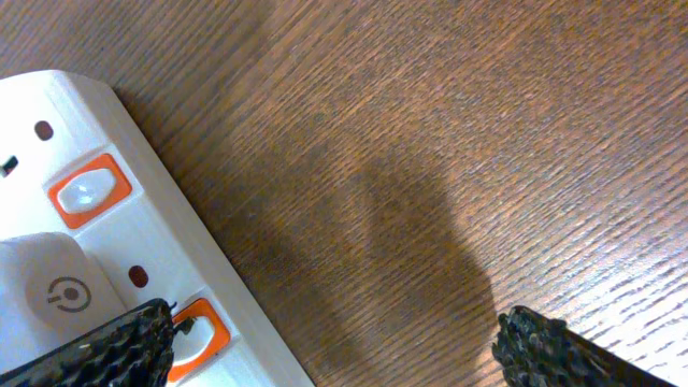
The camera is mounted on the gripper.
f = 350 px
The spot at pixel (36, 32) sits 14.3 centimeters from the camera.
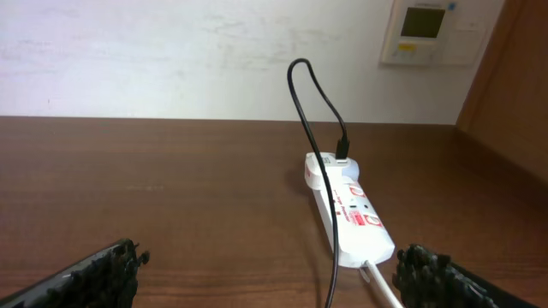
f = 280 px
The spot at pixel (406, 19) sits 53.8 centimeters from the camera.
